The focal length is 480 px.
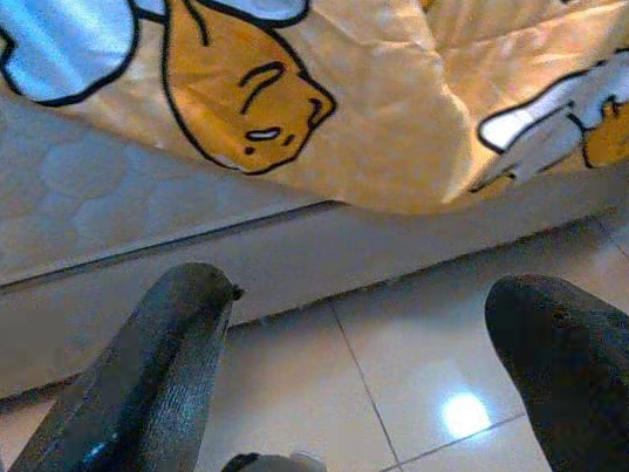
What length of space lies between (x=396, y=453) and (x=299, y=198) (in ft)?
1.224

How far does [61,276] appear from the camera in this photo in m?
0.473

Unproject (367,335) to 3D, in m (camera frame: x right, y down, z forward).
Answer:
(0.079, 0.151, 0.713)

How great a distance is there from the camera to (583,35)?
404 mm

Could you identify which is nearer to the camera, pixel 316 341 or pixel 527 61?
pixel 527 61

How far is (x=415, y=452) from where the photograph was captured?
62.1cm

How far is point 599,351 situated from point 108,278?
0.500 m

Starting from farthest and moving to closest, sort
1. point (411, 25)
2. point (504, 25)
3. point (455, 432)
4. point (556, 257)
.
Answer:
point (556, 257)
point (455, 432)
point (504, 25)
point (411, 25)

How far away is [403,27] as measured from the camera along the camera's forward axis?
0.327 meters

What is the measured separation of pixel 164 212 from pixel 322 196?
0.491 feet

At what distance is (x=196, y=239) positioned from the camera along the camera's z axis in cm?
49.2

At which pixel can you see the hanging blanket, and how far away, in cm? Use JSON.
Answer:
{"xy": [339, 114], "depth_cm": 39.5}

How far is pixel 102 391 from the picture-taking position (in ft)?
0.203

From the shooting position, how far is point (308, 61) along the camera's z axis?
1.157 feet

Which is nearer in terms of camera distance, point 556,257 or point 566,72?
point 566,72

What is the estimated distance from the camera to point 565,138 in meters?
0.511

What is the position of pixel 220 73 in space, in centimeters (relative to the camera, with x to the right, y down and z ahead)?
(-6.6, -11.5, 34.1)

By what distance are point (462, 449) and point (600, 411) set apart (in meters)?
0.635
